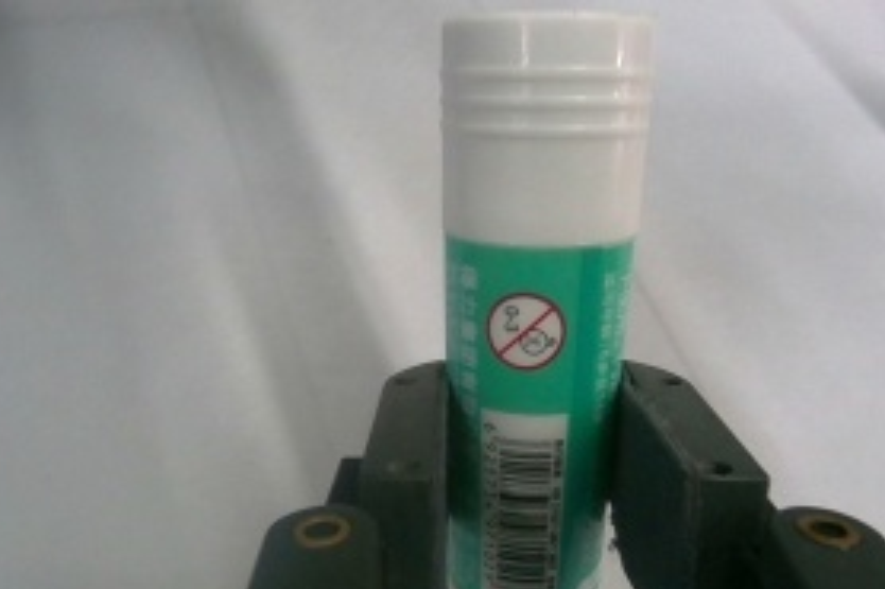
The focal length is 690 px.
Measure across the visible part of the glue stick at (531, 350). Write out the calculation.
Physical span ≈ 2.2 cm
Edge pixels: (447, 350), (619, 350)
Span in pixels = 619 − 447 = 172 px
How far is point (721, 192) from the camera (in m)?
0.209
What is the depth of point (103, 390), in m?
0.151
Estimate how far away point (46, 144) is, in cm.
17.9
